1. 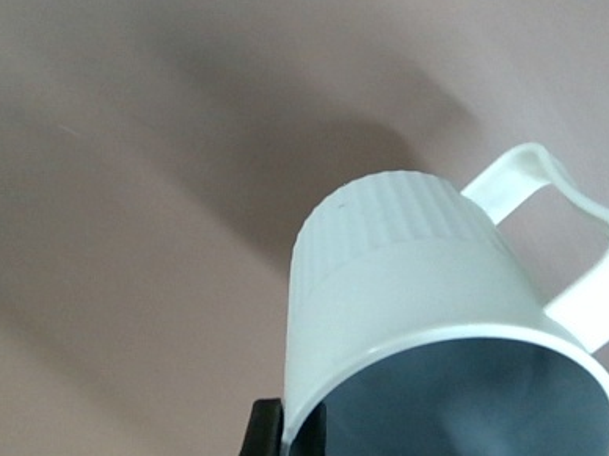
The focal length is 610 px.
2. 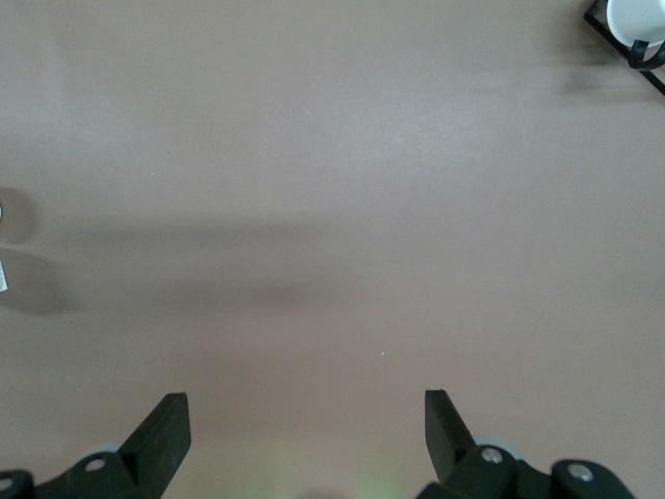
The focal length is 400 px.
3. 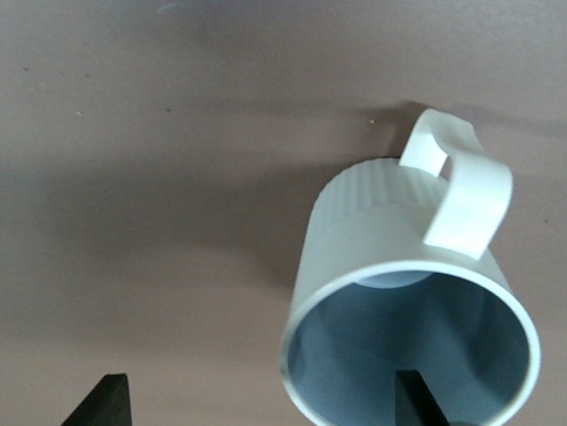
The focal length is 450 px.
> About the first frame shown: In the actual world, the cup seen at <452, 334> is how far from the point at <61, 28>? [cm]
25.5 centimetres
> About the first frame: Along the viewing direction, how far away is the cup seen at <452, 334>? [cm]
11.8 centimetres
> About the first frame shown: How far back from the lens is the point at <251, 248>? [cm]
30.2 centimetres
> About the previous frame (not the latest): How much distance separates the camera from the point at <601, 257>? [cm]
58.8 centimetres
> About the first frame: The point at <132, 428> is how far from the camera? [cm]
34.1 centimetres
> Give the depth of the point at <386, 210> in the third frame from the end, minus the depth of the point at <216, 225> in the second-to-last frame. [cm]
-42.7 centimetres
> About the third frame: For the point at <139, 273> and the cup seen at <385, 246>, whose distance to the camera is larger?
The point at <139, 273>
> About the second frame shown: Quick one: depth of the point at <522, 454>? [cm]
65.7 centimetres
